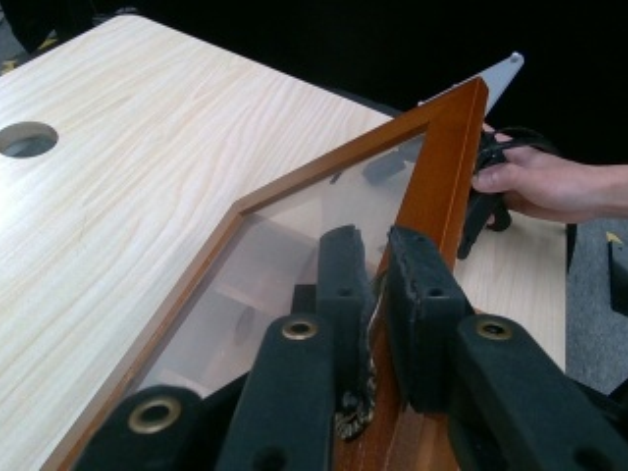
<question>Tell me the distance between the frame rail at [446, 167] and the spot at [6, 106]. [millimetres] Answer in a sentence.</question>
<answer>As the crow flies, the frame rail at [446, 167] to the spot at [6, 106] is 443 mm.</answer>
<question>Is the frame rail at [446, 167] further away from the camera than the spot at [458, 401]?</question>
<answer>Yep</answer>
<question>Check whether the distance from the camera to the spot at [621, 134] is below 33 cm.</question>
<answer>Nope</answer>
